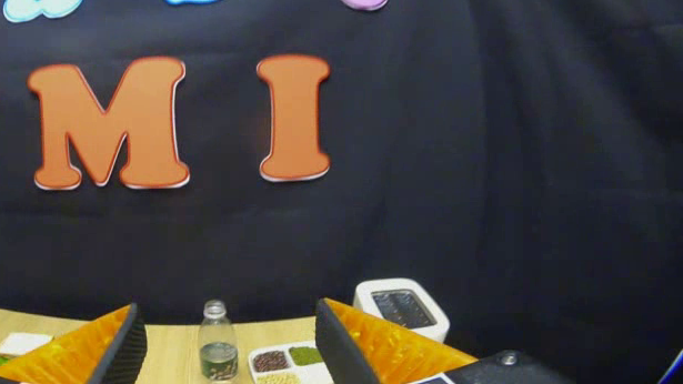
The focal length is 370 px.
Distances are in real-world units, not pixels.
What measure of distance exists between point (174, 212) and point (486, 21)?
1.027 meters

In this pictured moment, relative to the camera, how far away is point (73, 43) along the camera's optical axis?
50.2cm

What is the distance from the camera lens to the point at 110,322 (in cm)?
10.7

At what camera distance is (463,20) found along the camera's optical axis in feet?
2.939

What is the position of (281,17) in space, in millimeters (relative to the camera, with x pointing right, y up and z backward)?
(-109, 436, -690)

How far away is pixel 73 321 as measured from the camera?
1.860 ft

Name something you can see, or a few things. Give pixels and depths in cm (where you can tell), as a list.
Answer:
- water bottle [218, 347]
- white box [401, 307]: 52.7 cm

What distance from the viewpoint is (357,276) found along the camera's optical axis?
863mm

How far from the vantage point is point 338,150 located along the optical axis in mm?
788

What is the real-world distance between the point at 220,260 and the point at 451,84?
2.483 ft

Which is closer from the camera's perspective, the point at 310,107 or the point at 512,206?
the point at 310,107

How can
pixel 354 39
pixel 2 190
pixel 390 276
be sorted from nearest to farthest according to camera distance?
pixel 2 190
pixel 354 39
pixel 390 276

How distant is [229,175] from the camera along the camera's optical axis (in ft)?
2.302

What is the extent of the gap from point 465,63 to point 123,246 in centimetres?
100.9

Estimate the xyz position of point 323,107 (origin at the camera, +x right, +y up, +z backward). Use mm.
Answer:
(-34, 210, -761)

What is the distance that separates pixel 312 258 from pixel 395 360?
71.7 centimetres

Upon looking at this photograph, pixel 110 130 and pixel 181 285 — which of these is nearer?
pixel 110 130

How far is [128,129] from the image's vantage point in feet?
1.941
